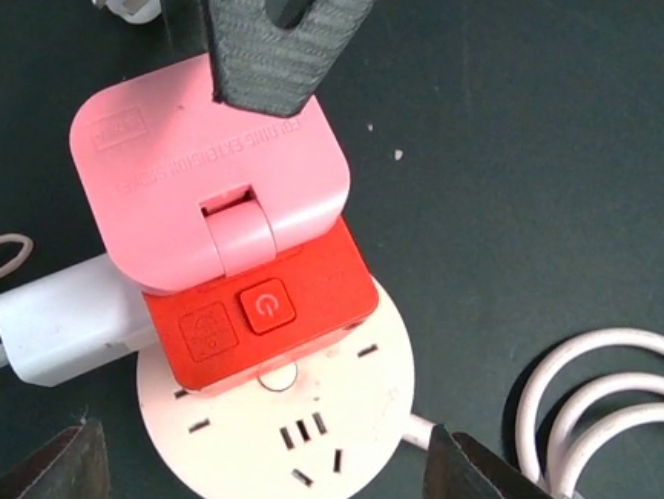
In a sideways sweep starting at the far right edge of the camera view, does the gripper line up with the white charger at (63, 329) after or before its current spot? after
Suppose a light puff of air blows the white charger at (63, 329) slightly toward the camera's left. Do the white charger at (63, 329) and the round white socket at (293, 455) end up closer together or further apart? further apart
